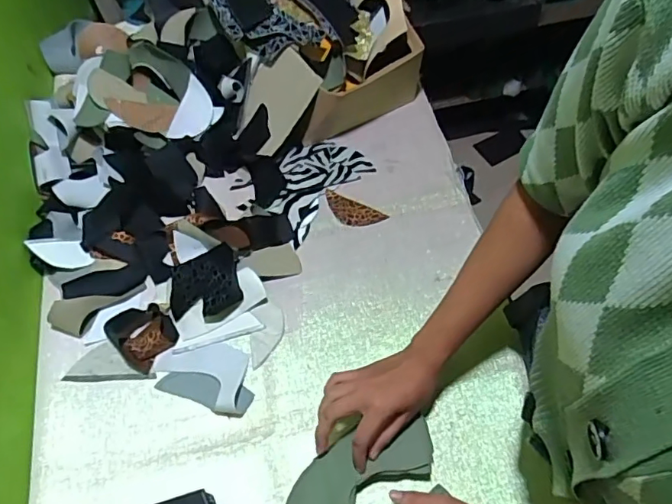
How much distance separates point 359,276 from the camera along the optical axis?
2.353ft

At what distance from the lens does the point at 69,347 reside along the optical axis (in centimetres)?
67.0

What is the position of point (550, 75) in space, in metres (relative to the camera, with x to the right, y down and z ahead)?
(0.666, -0.545, 1.634)

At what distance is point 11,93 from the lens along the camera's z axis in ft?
2.485

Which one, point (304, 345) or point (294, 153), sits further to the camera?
point (294, 153)

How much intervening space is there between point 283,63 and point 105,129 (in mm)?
275

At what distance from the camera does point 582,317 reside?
297 mm

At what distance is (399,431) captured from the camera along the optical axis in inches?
22.47

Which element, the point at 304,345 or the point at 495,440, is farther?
the point at 304,345

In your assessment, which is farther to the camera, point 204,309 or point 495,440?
point 204,309

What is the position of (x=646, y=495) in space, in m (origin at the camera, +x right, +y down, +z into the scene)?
(0.157, 0.123, 0.267)

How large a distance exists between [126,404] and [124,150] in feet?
1.199

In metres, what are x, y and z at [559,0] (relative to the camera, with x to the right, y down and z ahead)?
(0.509, -0.573, 1.203)

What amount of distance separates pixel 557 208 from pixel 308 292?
0.352 metres

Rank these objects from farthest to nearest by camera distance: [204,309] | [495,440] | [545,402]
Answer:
1. [204,309]
2. [495,440]
3. [545,402]

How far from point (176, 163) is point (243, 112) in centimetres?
13.0

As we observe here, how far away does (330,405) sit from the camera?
0.544 meters

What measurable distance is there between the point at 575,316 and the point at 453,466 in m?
0.347

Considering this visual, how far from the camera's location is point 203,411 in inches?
24.77

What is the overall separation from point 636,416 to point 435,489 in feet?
1.174

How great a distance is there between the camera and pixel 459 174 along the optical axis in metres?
0.792

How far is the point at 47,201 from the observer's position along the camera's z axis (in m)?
0.769

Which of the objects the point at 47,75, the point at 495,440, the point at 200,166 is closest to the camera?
the point at 495,440
